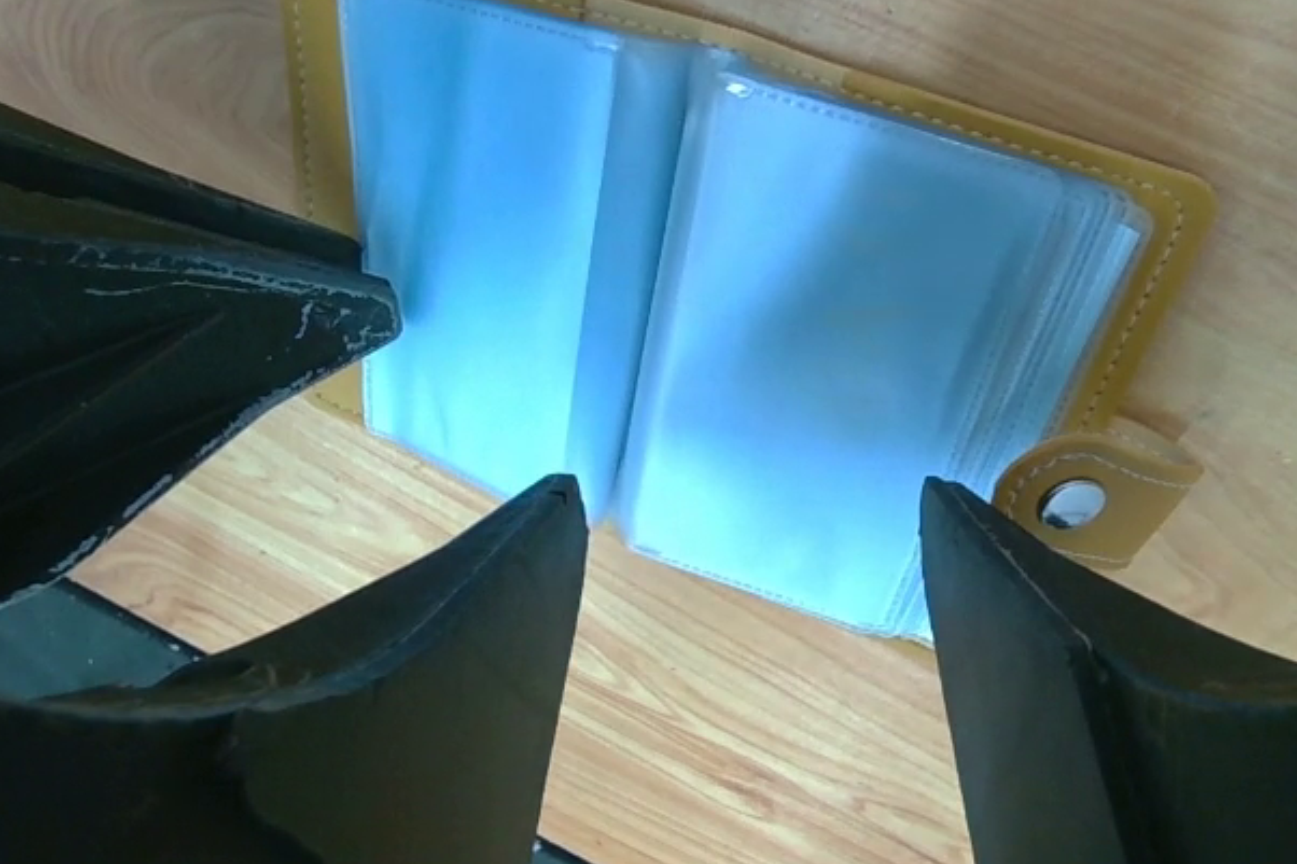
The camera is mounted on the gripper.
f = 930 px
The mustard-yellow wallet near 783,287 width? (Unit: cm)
9.6 cm

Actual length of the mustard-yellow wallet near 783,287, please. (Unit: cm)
17.4 cm

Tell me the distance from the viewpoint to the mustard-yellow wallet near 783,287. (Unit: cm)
15.1 cm

